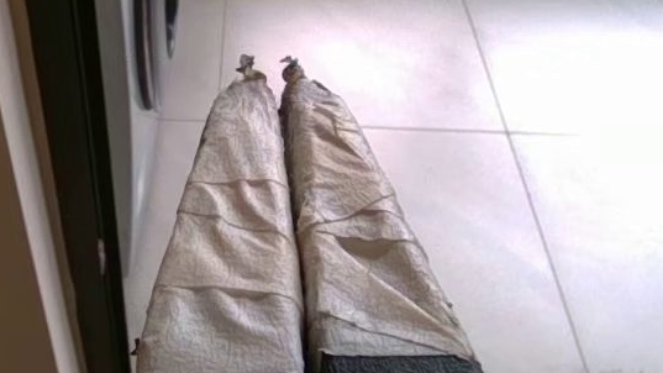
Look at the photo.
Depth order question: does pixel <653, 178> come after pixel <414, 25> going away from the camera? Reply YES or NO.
NO

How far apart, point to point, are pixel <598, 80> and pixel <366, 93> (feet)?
The distance separating pixel <598, 80> and pixel <366, 93> is roughly 1.8 feet.

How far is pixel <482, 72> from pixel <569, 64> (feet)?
The segment joining pixel <482, 72> and pixel <569, 64> has a length of 0.7 feet.

